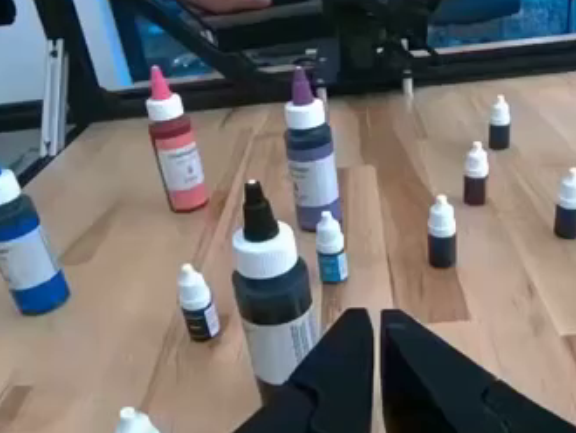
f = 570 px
* **gripper tip distance to the blue-tipped bottle @ (7,220) (cm):** 31.5
* **distance from fingertips to the red bottle @ (170,124) (cm):** 37.6
